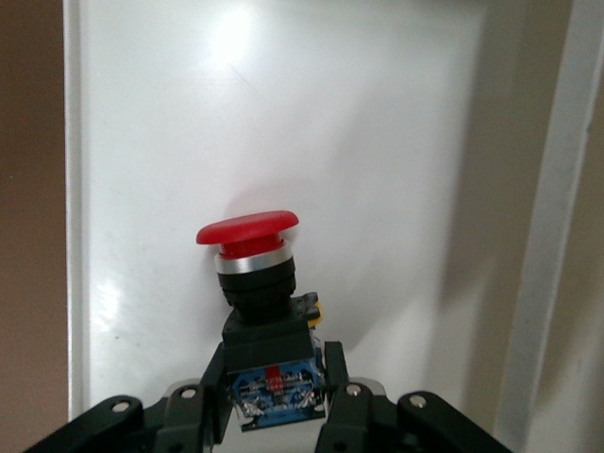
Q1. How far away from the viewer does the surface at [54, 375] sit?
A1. 32.0 cm

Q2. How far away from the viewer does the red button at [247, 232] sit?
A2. 12.9 cm

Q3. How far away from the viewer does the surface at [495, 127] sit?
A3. 16.4 cm

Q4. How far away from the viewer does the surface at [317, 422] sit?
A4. 18.5 cm

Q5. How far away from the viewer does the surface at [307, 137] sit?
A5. 15.7 cm

